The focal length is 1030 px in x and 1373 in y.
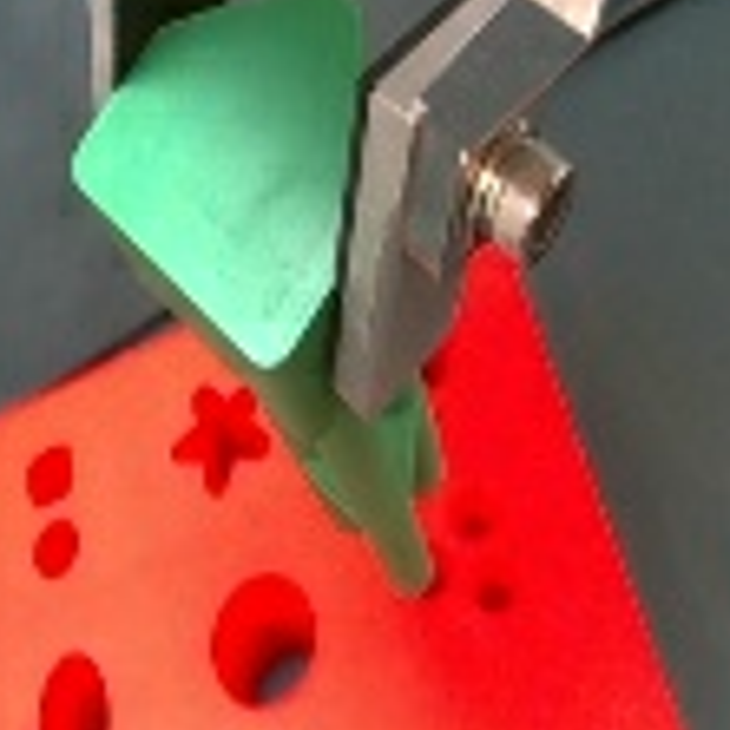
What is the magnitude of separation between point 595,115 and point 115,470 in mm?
241

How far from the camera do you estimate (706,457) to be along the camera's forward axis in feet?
1.30

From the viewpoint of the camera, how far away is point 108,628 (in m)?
0.35

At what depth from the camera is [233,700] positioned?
331 millimetres

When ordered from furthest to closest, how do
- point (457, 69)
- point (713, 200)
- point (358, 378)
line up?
1. point (713, 200)
2. point (358, 378)
3. point (457, 69)

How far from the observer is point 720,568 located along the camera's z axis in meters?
0.38

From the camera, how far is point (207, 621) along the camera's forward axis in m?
0.34

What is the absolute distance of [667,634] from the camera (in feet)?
1.21

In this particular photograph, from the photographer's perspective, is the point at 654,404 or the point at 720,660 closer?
the point at 720,660

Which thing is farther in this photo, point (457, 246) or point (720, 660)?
point (720, 660)

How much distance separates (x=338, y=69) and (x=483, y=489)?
0.22 m

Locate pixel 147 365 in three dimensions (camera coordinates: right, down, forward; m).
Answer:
(-0.085, 0.000, 0.398)

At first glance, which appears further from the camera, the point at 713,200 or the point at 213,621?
the point at 713,200

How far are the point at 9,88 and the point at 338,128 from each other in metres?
0.34

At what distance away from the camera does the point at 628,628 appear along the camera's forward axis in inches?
12.60

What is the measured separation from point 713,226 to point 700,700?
0.15 m

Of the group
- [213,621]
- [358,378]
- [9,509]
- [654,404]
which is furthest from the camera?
[654,404]

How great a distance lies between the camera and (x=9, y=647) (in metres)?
0.35

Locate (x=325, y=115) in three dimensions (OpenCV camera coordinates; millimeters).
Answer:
(-6, -25, 139)

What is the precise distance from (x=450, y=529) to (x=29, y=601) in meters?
0.15

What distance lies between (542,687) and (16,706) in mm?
176

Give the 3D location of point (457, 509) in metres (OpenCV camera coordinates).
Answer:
(0.030, 0.036, 0.351)

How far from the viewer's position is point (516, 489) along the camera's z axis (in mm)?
346
